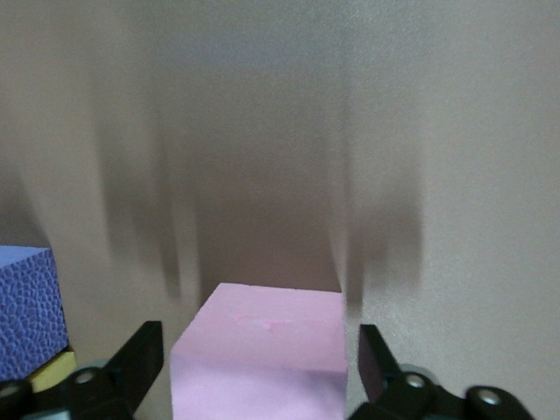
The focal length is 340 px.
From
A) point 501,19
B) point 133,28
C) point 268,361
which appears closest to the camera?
point 268,361

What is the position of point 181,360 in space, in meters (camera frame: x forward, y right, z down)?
(0.108, -0.032, 0.047)

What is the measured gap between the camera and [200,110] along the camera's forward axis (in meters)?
0.157

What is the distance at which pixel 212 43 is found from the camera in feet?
0.495

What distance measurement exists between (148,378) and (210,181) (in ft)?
0.290

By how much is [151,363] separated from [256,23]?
0.151 m

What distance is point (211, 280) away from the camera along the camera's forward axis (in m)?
0.173

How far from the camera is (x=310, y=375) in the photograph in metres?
0.102

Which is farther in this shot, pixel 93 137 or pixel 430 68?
pixel 93 137

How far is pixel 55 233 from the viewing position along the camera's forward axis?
18.0cm

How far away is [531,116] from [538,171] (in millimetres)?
23

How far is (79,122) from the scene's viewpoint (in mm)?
166

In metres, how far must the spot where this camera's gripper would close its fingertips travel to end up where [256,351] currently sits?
0.057

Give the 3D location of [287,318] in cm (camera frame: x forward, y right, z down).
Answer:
(13.5, 0.2, 4.2)

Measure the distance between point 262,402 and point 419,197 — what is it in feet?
0.345

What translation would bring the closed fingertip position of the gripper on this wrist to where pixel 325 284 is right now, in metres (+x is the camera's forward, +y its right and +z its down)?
(0.001, 0.031, -0.028)

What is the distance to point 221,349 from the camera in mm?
110

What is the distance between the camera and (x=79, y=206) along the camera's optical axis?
0.175 metres

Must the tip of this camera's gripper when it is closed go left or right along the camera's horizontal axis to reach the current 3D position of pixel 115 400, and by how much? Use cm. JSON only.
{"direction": "left", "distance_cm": 3.3}

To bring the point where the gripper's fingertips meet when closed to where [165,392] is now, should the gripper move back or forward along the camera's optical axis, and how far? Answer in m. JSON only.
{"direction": "forward", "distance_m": 0.025}

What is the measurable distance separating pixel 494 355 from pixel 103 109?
22.2 centimetres

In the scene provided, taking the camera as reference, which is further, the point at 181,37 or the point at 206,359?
the point at 181,37

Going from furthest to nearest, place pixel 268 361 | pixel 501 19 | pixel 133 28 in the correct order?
pixel 133 28, pixel 501 19, pixel 268 361

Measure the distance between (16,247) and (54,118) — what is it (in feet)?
0.243

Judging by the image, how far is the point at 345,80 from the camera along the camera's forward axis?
14.6 cm

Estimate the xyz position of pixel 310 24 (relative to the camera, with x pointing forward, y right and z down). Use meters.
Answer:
(0.144, 0.012, -0.081)

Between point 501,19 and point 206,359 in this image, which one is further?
point 501,19
